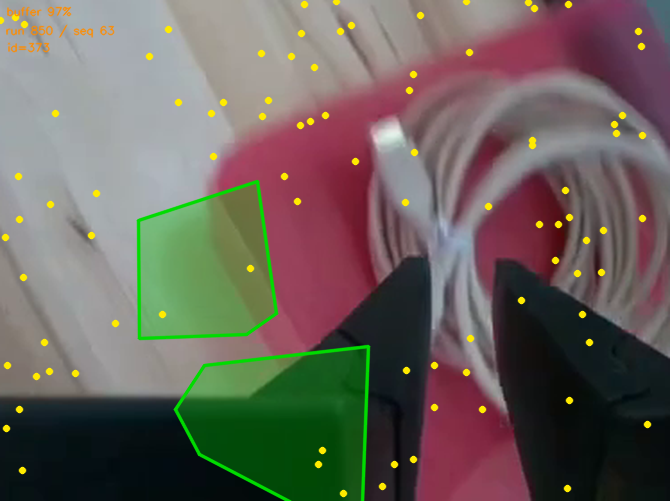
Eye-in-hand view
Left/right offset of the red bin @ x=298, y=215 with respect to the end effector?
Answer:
The left/right displacement of the red bin @ x=298, y=215 relative to the tool tip is 6.0 cm to the left.
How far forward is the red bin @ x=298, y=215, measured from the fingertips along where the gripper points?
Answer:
The axial distance from the jaws to the red bin @ x=298, y=215 is 14.4 cm.
